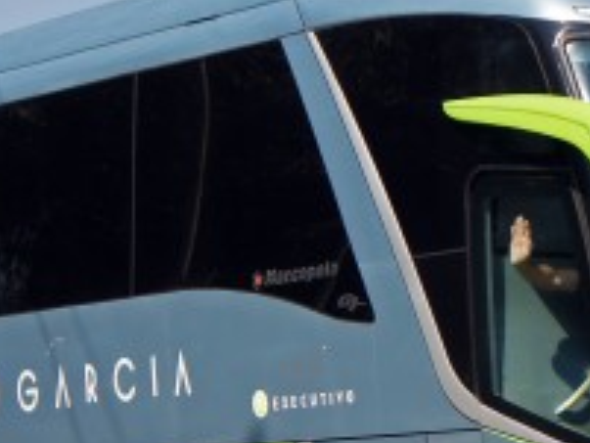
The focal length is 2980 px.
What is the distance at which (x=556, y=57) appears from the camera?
12572mm

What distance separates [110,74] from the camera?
15.7 meters

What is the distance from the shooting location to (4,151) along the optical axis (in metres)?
16.7

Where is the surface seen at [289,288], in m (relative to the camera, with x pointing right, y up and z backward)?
(-0.03, -0.32, -14.01)

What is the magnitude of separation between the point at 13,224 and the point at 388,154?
364 centimetres

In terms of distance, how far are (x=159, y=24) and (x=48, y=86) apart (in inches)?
46.3

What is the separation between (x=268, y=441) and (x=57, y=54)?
3.10m

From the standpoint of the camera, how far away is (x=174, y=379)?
14.9 metres

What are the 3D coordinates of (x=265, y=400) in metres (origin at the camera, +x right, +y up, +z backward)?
(-0.14, -0.85, -14.16)

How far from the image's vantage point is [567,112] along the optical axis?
12.0m

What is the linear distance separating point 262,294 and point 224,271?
15.2 inches

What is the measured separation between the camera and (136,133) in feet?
50.6

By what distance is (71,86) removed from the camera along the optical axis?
16043mm

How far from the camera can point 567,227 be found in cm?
1252

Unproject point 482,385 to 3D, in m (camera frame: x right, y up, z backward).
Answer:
(0.81, -0.71, -12.80)

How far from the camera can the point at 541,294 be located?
41.4 ft
